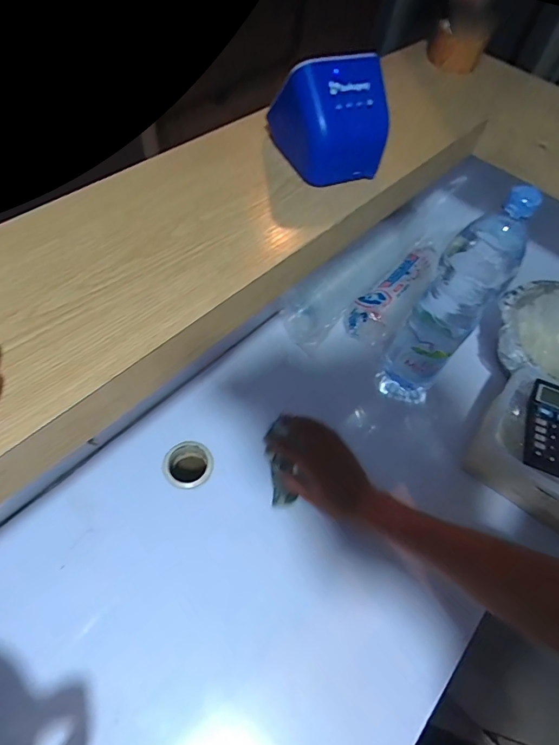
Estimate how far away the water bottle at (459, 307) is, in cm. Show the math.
Opposite edges: (531, 186), (390, 397)
Real span ≈ 33.7 cm
Span in the image = √((531 - 390)² + (397 - 186)²) = 254 px
Focal length ≈ 420 px
Distance from the camera = focal length · real span / span in the image = 420 · 33.7 / 254 = 55.7 cm
